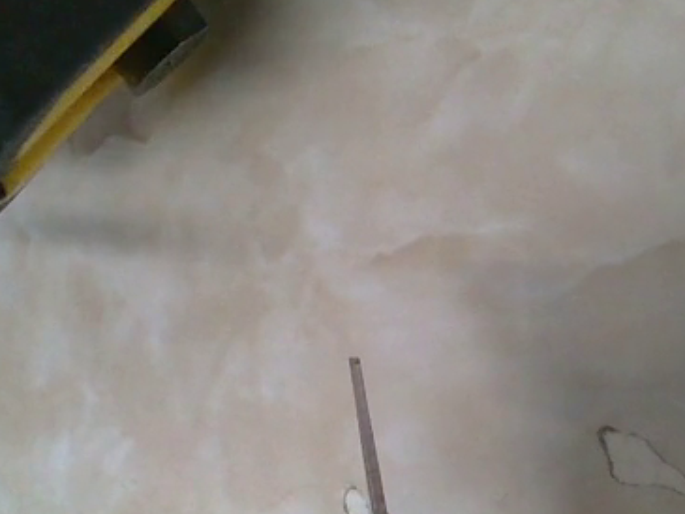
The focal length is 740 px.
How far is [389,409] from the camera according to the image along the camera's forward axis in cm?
12.6

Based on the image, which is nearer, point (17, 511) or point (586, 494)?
point (586, 494)

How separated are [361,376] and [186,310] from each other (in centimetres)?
5.5

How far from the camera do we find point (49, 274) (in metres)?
0.215

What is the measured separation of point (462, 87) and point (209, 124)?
0.067 metres

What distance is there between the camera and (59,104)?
4.54 inches

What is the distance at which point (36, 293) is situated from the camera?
22.0cm

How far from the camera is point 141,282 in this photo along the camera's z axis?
7.18 inches

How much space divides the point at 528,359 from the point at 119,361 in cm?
11.5

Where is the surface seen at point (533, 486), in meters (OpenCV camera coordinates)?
(0.028, 0.034, 0.106)

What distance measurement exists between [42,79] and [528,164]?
0.239ft

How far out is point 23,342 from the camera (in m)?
0.223

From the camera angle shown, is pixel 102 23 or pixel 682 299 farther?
pixel 102 23

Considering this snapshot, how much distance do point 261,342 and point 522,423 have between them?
0.061m

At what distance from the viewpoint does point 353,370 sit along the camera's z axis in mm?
131

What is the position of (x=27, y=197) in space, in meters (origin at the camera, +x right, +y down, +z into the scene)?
(-0.094, -0.017, 0.228)

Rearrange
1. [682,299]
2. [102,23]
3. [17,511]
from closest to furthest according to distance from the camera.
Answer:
[682,299] → [102,23] → [17,511]

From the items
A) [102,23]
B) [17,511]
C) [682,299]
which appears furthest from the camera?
[17,511]

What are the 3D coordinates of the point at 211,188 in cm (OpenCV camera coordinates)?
(-2.9, -1.5, 16.6)

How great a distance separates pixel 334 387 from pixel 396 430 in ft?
0.053

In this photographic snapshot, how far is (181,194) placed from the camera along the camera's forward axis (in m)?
0.173

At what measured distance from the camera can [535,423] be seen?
10.7cm
